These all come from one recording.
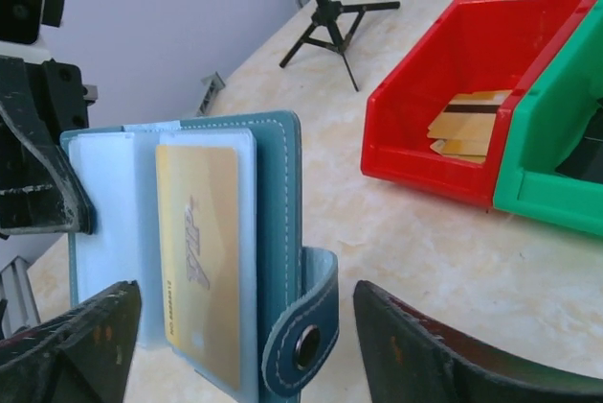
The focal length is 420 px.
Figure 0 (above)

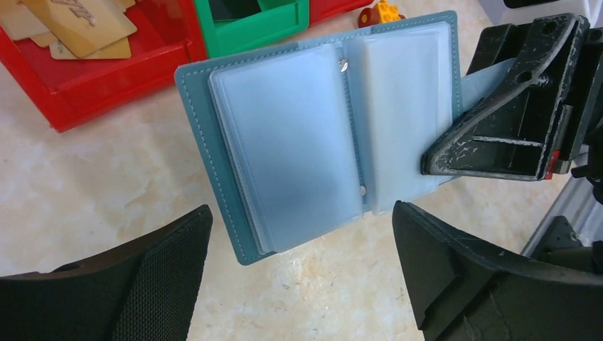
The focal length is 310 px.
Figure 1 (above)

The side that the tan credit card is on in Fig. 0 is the left.
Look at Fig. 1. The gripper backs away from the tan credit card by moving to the right.
